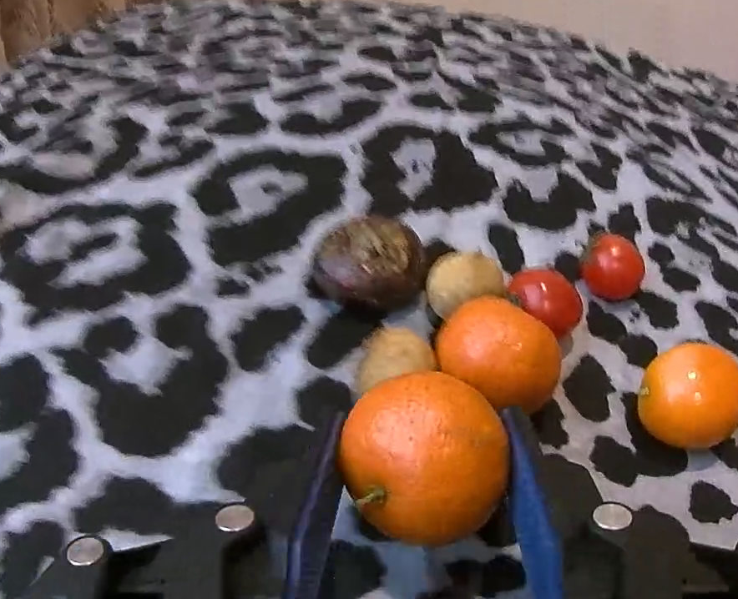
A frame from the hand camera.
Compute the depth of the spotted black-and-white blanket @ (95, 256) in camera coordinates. 191 millimetres
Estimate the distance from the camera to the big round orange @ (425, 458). 95 millimetres
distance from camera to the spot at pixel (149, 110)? 264 millimetres
